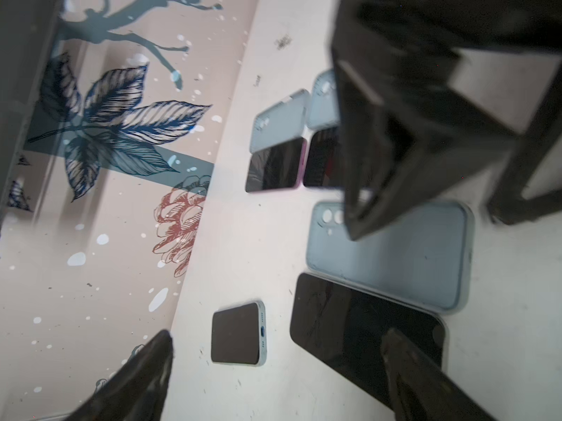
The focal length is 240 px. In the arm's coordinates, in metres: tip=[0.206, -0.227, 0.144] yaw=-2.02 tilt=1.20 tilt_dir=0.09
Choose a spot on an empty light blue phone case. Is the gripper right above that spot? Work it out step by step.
Empty light blue phone case: at (396, 251)
Going straight down, the gripper lands at: (423, 335)
Error right in the picture: about -0.009 m
Error up in the picture: about 0.059 m
Picture right, in the arm's axes = (cos(yaw), sin(yaw)) = (cos(-2.02), sin(-2.02)) = (-0.434, -0.901)
Picture up, in the arm's axes = (-sin(yaw), cos(yaw)) = (0.901, -0.434)
Move = error right * picture right + error up * picture up = -0.009 * (-0.434, -0.901) + 0.059 * (0.901, -0.434) = (0.057, -0.017) m
New position = tip + move = (0.206, -0.227) + (0.057, -0.017) = (0.263, -0.244) m
Distance to move = sqrt(0.057^2 + (-0.017)^2) = 0.059 m
Lined up (within 0.02 m)? 0.059 >= 0.02, so no
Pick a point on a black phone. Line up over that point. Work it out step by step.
Black phone: at (359, 328)
Going straight down, the gripper lands at: (423, 335)
Error right in the picture: about -0.052 m
Error up in the picture: about 0.004 m
Picture right, in the arm's axes = (cos(yaw), sin(yaw)) = (cos(-2.02), sin(-2.02)) = (-0.434, -0.901)
Picture up, in the arm's axes = (-sin(yaw), cos(yaw)) = (0.901, -0.434)
Move = error right * picture right + error up * picture up = -0.052 * (-0.434, -0.901) + 0.004 * (0.901, -0.434) = (0.026, 0.045) m
New position = tip + move = (0.206, -0.227) + (0.026, 0.045) = (0.232, -0.182) m
Distance to move = sqrt(0.026^2 + 0.045^2) = 0.052 m
Lined up already (within 0.02 m)? 0.052 >= 0.02, so no
